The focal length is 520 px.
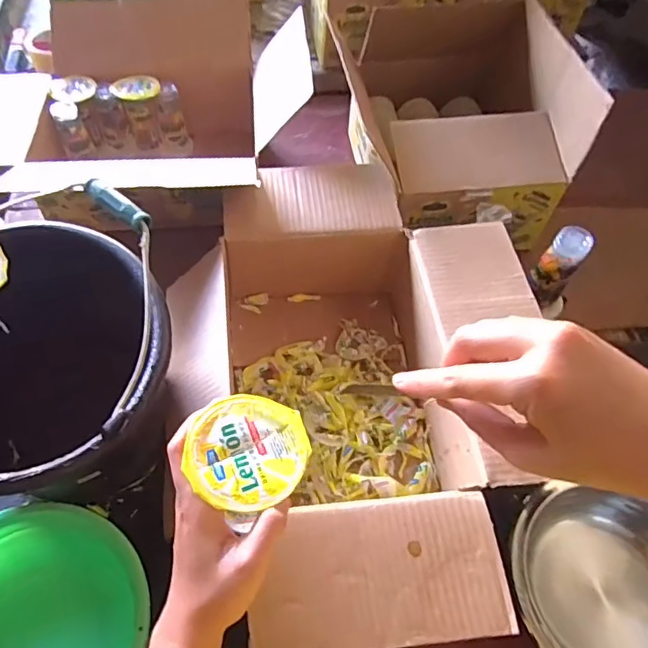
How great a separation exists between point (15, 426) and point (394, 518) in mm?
388

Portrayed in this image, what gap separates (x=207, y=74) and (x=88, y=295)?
1.682ft

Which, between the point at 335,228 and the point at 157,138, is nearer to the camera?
the point at 335,228

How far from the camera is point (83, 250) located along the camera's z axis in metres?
0.571

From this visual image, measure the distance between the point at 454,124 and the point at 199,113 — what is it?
1.468 ft

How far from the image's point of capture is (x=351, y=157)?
3.172ft

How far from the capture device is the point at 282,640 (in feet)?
1.379

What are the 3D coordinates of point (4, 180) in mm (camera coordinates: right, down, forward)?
(-405, -182, 631)

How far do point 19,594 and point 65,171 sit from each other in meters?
0.509

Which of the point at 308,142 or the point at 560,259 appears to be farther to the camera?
the point at 308,142

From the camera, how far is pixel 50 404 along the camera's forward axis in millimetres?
535

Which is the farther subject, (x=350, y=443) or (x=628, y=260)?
(x=628, y=260)

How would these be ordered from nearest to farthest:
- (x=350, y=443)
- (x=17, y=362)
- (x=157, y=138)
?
(x=17, y=362)
(x=350, y=443)
(x=157, y=138)

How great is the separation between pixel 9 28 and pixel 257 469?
1.192 meters

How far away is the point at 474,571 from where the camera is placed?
46.2cm

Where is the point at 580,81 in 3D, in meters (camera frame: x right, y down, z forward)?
(0.321, -0.305, 0.705)

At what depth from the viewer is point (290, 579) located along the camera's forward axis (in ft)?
1.452

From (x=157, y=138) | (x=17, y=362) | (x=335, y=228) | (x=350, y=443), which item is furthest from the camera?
(x=157, y=138)

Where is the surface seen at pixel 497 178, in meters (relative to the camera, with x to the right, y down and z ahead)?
(0.236, -0.199, 0.753)

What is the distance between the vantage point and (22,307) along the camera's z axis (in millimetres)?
519

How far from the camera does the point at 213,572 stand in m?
0.279

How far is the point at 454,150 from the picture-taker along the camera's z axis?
0.766 metres

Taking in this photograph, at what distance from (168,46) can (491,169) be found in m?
0.565
